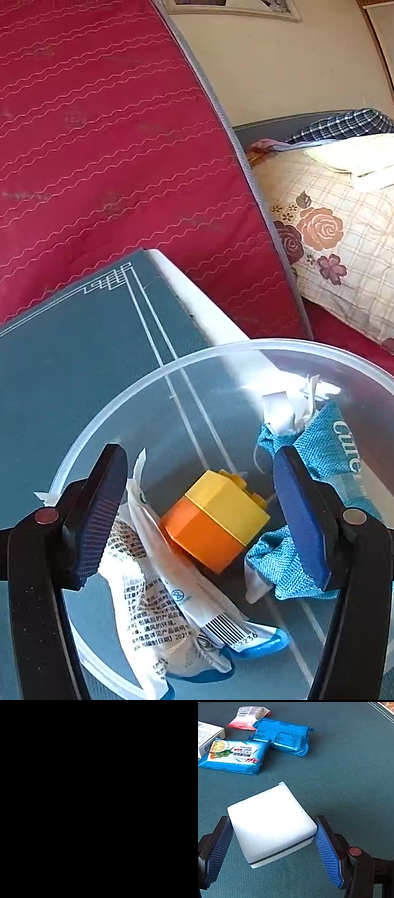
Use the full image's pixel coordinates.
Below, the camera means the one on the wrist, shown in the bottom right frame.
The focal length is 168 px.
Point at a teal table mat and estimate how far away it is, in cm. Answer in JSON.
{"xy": [354, 752], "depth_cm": 25.2}
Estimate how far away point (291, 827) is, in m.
0.104
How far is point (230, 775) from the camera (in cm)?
22.4
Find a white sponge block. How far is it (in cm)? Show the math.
Location: (270, 823)
Edges: (237, 840), (304, 809)
Apparent span = √((304 - 237)² + (840 - 809)²) = 74 px
Real span ≈ 4.9 cm
Distance from the camera = focal length × real span / apparent span = 168 × 4.9 / 74 = 11.1 cm
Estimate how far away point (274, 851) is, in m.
0.096
